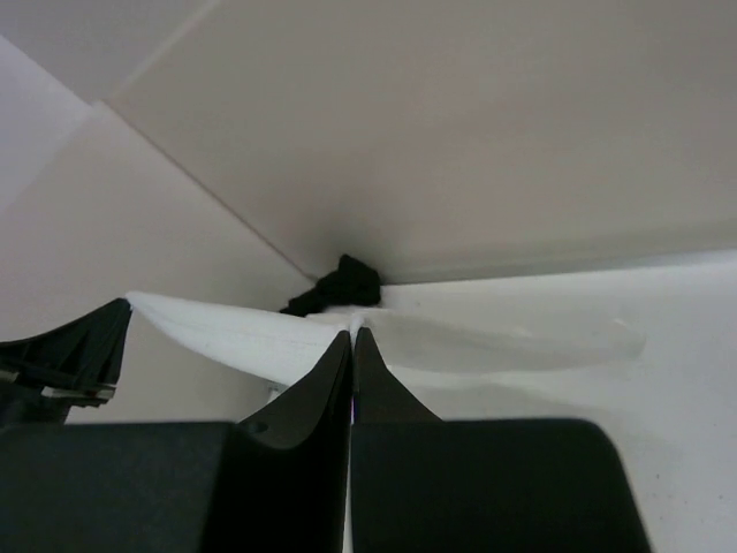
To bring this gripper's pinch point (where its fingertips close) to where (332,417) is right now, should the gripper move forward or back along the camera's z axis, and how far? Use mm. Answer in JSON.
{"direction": "back", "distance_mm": 69}

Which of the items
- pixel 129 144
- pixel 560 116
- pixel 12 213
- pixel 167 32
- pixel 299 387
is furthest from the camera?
pixel 129 144

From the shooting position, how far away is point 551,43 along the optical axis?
1.382 ft

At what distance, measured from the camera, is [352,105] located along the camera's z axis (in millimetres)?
573

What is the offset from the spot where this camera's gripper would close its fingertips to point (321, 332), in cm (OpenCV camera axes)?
(-1.7, 0.4, 5.9)

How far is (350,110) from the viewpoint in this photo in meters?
0.581

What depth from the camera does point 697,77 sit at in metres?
0.404

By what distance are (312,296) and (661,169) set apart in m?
0.626

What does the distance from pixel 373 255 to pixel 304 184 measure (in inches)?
8.08

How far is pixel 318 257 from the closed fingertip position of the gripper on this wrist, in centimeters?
84.4

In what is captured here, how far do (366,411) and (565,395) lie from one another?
22.12 inches

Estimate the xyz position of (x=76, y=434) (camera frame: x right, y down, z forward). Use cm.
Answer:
(-2.2, 1.2, 3.4)

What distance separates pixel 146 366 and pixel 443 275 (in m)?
0.559

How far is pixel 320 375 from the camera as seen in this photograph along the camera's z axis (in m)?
0.104

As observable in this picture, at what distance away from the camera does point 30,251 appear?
2.242 ft

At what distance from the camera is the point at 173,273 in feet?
2.791

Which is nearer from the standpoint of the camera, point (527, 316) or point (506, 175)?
point (506, 175)

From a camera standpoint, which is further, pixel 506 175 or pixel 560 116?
pixel 506 175

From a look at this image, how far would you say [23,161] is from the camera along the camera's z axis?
28.39 inches

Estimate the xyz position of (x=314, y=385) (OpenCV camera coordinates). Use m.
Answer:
(-0.012, 0.023, 0.098)

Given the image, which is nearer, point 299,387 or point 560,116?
point 299,387

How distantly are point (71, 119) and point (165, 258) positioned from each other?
11.09 inches

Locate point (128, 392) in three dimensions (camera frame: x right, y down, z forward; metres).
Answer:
(-0.421, 0.194, 0.781)

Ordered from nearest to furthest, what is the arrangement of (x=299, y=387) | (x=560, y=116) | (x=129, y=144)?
(x=299, y=387), (x=560, y=116), (x=129, y=144)

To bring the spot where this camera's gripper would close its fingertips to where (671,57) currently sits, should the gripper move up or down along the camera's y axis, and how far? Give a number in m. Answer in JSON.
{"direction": "up", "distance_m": 0.217}

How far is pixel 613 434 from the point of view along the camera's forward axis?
513 mm

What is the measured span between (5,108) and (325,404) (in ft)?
2.931
